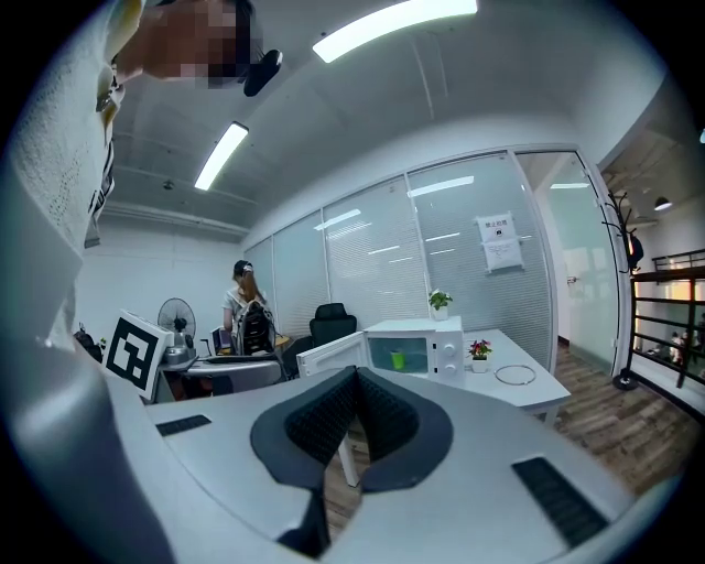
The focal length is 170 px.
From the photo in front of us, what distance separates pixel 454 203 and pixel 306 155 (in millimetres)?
2460

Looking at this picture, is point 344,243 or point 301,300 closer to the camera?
point 344,243

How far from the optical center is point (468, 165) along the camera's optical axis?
4.136ft

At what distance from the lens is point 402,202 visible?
161.1cm

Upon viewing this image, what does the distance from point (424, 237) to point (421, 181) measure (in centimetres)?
62.3

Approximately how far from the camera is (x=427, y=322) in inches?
30.27

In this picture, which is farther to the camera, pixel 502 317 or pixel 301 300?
pixel 301 300

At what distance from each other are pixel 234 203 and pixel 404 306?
4076mm

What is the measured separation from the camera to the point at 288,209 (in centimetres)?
251.9

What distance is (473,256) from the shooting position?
4.190 ft

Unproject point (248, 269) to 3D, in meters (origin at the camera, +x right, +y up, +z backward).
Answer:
(-0.910, 0.108, -1.292)

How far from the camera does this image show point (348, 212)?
1.94 meters

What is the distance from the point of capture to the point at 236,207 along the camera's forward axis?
3242 millimetres

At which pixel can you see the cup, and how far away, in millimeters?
(398,358), 746 millimeters

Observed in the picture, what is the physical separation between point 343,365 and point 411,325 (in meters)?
0.37

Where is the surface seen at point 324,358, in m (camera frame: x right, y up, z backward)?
(-0.108, -0.283, -0.575)

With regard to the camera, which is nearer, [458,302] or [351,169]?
[458,302]

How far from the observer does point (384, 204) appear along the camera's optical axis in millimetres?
1711
